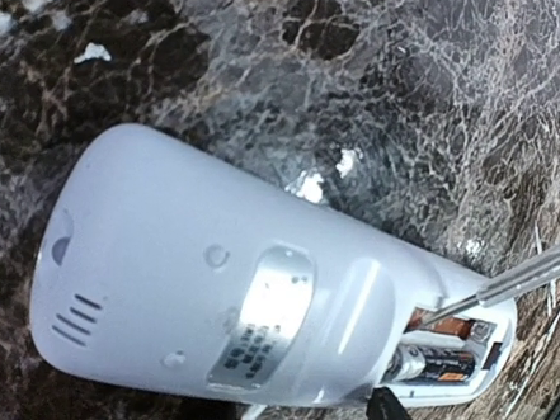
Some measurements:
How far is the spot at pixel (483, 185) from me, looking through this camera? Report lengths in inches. 5.1 inches
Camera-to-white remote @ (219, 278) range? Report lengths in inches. 2.5 inches
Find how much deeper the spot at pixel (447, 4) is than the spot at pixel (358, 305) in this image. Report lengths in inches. 0.9 inches
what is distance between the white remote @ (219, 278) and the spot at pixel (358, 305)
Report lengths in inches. 1.2 inches
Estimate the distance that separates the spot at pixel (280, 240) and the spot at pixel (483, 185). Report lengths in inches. 3.5 inches
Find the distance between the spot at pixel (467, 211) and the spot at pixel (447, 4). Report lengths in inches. 2.5 inches
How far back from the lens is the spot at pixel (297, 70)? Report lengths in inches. 3.4 inches
